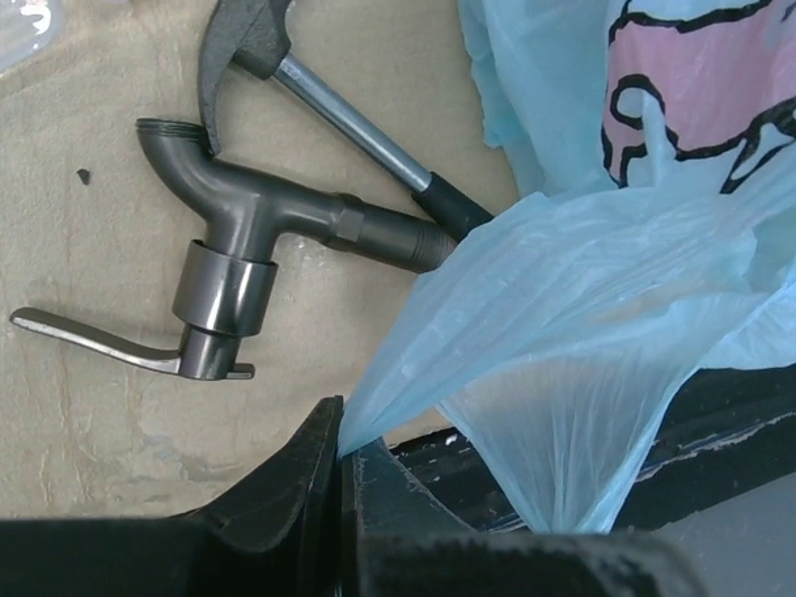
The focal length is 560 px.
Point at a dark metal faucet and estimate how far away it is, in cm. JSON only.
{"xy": [253, 206], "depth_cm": 17.3}
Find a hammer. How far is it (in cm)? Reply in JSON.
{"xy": [245, 39], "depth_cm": 15.8}
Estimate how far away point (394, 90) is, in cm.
19.3
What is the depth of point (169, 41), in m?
0.167
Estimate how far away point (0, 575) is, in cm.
3.0
